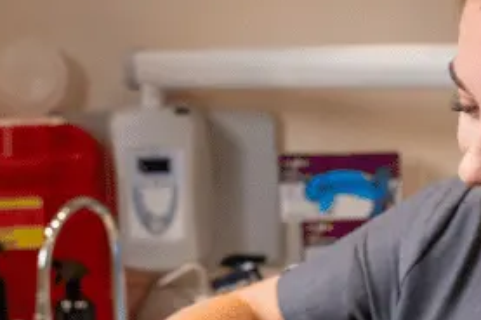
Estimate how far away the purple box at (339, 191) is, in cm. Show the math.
Opposite edges: (279, 188), (398, 185)
Physical size ~ 27.8 cm
Apparent size = sqrt((398 - 279)**2 + (188 - 185)**2) = 119 px
Focal length ~ 950 px
Distance = focal length * physical size / apparent size = 950 * 27.8 / 119 = 221.9 cm
